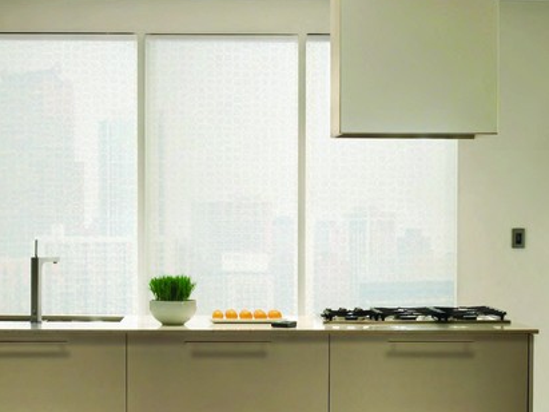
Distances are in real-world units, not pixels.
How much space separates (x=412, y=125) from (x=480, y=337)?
39.1 inches

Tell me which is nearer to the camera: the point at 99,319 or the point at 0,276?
the point at 99,319

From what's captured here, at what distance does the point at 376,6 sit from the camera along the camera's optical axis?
197 inches

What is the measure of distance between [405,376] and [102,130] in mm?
2592

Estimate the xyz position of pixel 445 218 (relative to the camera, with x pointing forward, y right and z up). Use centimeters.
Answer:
(652, 100, -7)

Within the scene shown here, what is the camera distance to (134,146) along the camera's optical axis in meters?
6.44

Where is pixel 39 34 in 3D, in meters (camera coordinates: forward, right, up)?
(6.44, -1.34, 0.98)

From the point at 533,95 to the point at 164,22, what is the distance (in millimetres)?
2168

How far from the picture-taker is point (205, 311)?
251 inches

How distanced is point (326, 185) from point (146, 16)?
1.41 metres

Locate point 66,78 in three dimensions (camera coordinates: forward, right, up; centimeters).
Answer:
(645, -119, 73)

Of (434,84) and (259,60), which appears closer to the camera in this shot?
(434,84)

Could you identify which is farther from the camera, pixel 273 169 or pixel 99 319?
pixel 273 169

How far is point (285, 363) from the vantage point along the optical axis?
4687 mm

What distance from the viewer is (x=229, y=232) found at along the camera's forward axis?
6.42 meters

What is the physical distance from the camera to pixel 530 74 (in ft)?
21.4

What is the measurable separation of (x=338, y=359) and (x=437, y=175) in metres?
2.12

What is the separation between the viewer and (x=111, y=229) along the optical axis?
21.1 feet

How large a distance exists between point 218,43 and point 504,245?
2.02 metres

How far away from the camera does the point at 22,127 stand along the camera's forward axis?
6.46 metres

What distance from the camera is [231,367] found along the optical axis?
4687 millimetres
